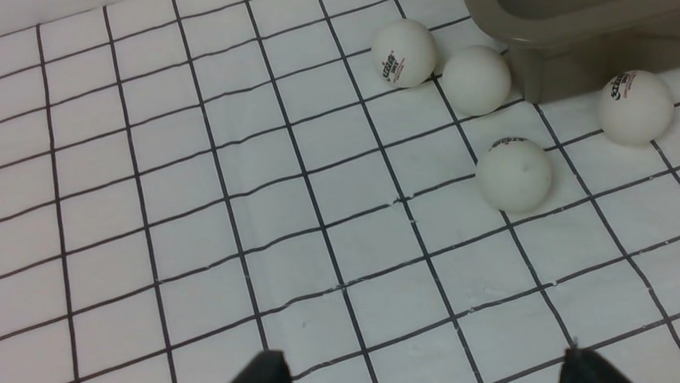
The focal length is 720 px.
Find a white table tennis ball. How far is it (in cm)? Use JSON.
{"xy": [636, 97], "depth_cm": 38.2}
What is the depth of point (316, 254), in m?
0.393
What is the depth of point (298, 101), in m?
0.452
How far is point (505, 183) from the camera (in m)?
0.373
